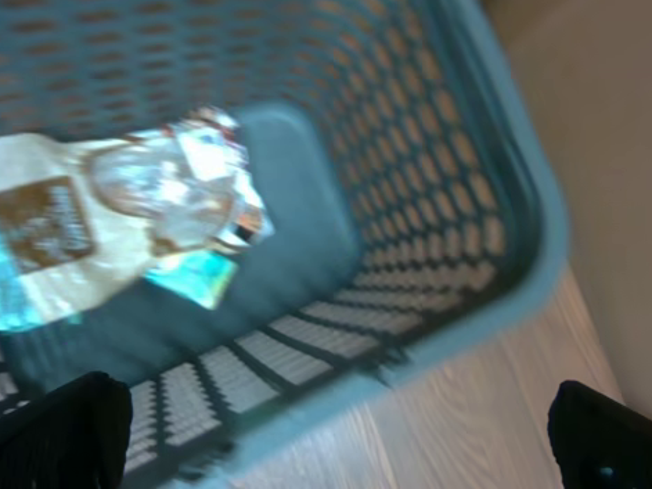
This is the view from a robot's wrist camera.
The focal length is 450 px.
L/R of the black slotted basket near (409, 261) w.r.t. gripper = right
forward reach from the fingertips to the black slotted basket (mm) = 302
